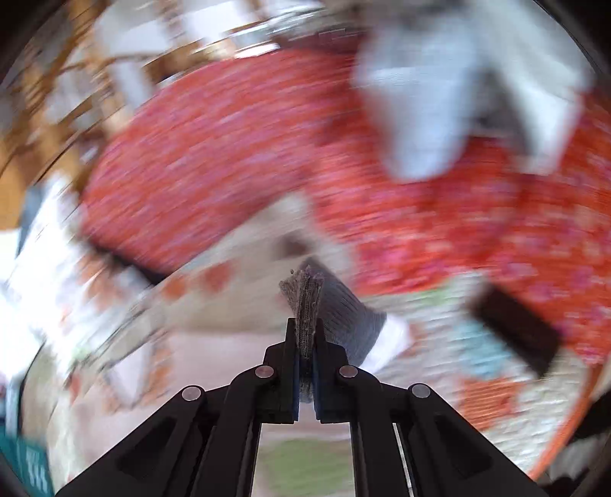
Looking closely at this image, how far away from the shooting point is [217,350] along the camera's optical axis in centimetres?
35.6

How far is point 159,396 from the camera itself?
303 millimetres

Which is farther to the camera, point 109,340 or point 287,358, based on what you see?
point 109,340

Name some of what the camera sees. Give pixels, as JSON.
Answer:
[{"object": "grey ribbed knit sock", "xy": [344, 310]}]

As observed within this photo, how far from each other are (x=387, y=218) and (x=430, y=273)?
0.122 m

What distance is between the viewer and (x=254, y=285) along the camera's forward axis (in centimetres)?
42.2

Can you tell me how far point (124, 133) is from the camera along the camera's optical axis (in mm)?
323

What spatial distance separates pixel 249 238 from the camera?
514 millimetres

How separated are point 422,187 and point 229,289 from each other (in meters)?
0.394

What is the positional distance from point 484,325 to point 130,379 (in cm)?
64.2

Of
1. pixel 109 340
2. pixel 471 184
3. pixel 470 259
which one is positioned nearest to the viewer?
pixel 471 184

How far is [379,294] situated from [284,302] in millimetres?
153

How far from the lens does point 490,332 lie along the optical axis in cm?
24.2

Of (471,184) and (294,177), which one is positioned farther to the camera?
(294,177)

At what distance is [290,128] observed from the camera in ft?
1.525

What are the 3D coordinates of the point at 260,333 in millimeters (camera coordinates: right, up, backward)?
(-65, -113, -360)

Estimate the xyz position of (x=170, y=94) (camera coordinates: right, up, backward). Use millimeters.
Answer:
(-259, 335, -322)

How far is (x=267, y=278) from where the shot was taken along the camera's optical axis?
42.5 centimetres
